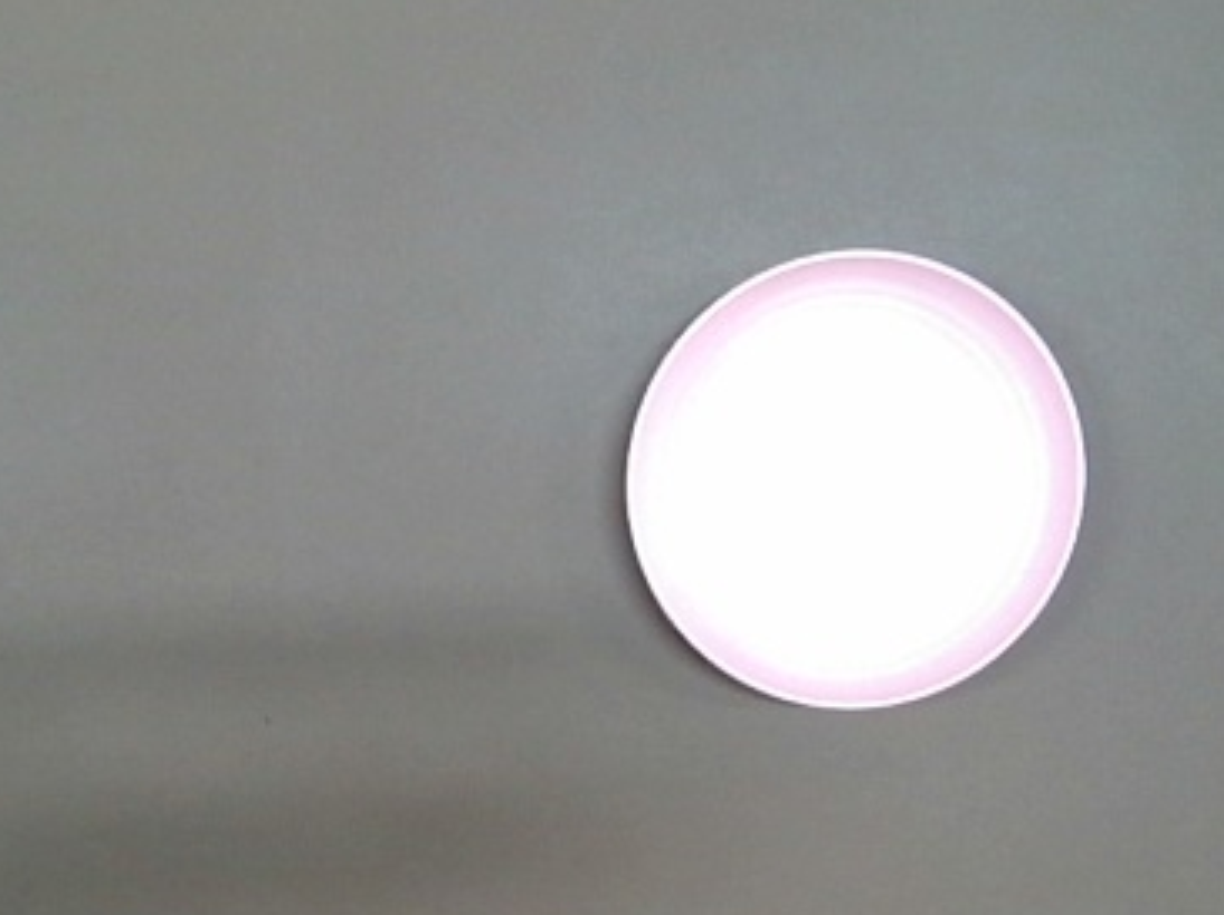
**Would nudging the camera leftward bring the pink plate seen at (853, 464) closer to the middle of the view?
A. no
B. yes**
A

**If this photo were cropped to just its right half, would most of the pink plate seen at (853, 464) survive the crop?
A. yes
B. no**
A

